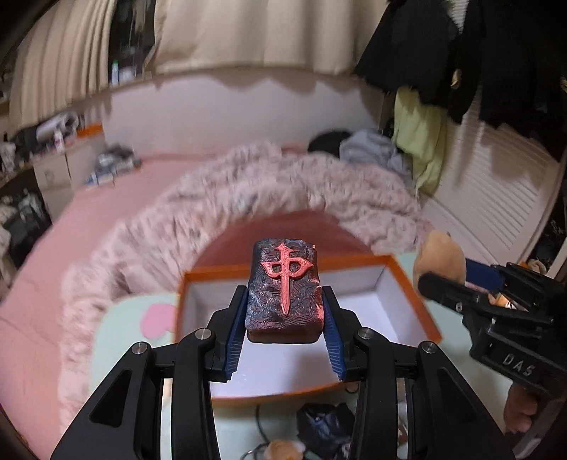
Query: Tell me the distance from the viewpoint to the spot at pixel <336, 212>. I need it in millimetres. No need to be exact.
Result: 727 mm.
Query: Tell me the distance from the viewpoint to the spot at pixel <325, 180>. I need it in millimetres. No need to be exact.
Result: 887 mm.
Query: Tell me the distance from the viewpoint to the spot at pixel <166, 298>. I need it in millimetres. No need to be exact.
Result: 251 mm.
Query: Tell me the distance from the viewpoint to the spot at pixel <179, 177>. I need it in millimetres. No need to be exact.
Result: 950 mm.
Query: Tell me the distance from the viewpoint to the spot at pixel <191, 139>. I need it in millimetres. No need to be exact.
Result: 1124 mm.
